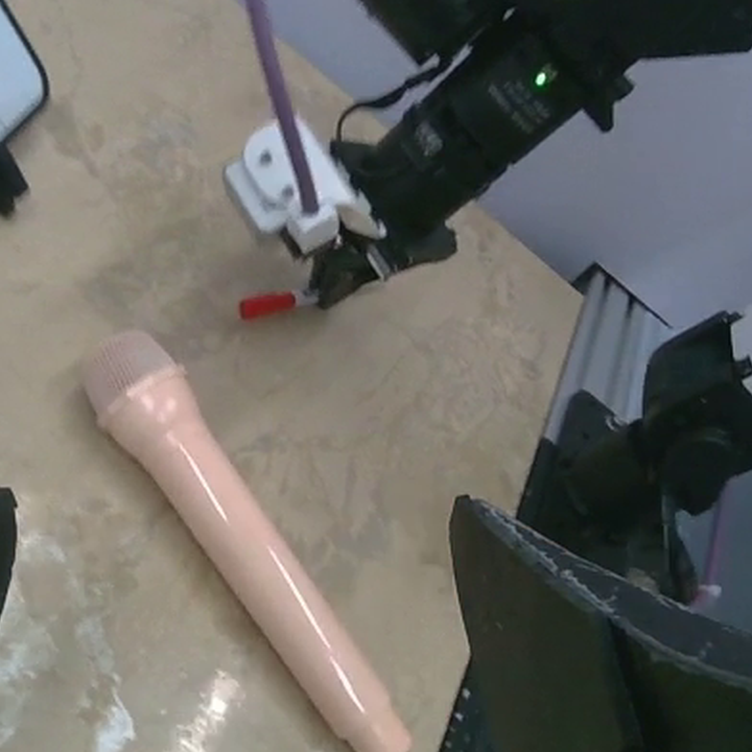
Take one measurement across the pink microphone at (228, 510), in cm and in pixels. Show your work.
Real size ≈ 23.0 cm
Endpoints: (103, 346), (408, 746)
Size in the image = √((408 − 103)² + (746 − 346)²) = 503 px
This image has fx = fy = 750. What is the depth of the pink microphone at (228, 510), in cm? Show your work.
Depth = focal length × real size / size in the image = 750 × 23.0 / 503 = 34.3 cm
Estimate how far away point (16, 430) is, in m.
0.35
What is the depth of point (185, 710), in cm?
32.1
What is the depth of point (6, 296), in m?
0.39
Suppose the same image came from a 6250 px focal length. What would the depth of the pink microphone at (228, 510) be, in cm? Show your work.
Depth = focal length × real size / size in the image = 6250 × 23.0 / 503 = 285.8 cm
